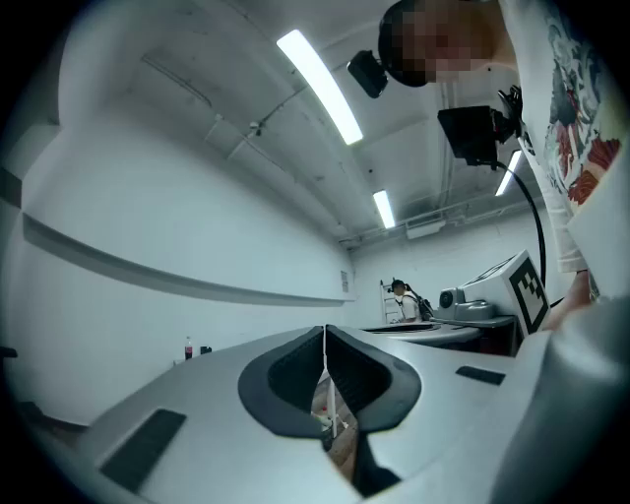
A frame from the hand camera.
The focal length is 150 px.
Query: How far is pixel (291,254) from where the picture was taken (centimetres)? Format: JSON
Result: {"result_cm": 250}
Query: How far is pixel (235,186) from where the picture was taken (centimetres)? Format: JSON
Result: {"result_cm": 180}
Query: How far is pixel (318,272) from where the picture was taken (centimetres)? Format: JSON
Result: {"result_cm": 307}
